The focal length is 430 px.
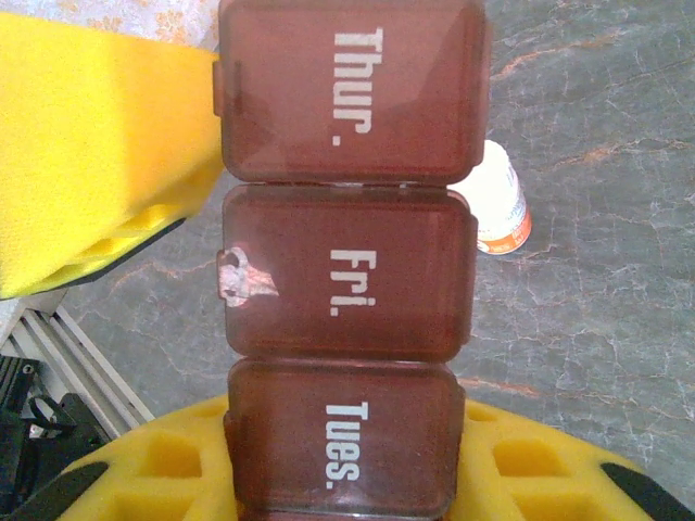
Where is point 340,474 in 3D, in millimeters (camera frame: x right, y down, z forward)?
(-2, 37, 72)

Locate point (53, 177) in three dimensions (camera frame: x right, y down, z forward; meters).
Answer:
(-0.047, -0.012, 0.066)

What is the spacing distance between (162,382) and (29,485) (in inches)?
5.95

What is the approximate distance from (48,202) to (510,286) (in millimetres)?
274

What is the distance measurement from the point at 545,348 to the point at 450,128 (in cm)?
24.0

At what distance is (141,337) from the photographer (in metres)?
0.462

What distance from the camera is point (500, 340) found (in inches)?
11.01

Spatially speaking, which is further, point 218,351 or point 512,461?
point 218,351

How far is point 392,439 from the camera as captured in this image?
0.071m

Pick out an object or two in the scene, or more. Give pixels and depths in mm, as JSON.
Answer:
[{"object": "containers", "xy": [348, 261], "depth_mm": 67}]

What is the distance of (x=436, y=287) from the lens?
67 mm

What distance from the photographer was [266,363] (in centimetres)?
7.2

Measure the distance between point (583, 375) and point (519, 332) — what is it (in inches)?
1.71

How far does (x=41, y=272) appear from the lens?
0.072 m

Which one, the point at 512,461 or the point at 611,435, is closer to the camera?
the point at 512,461

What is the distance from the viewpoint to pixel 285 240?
0.223ft

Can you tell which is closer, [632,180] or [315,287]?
[315,287]

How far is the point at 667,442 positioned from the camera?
0.220m
